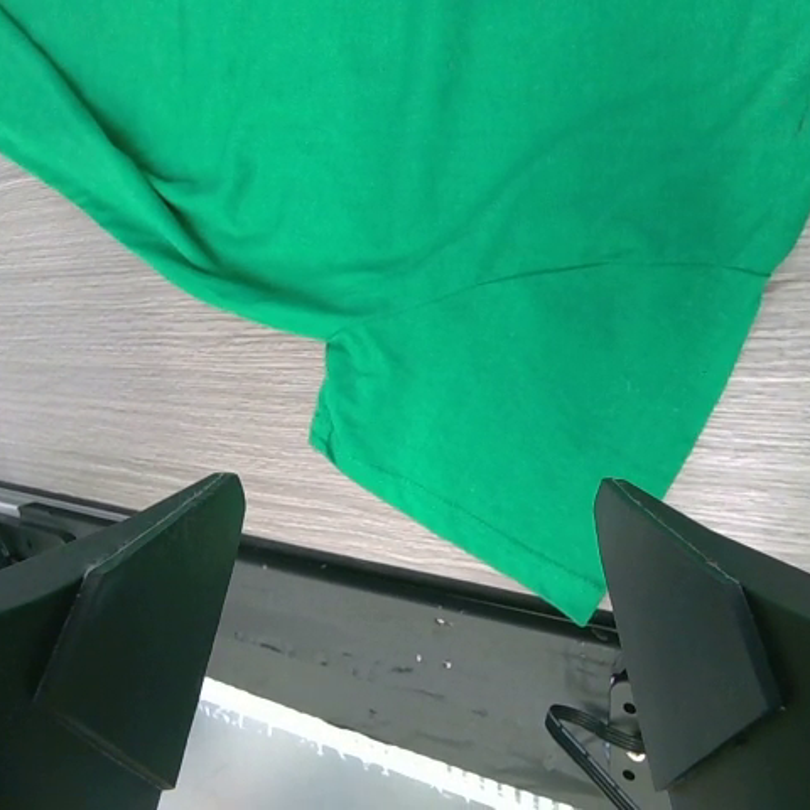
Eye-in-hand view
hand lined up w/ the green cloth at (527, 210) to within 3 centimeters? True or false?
False.

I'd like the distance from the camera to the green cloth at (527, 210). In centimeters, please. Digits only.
27.1

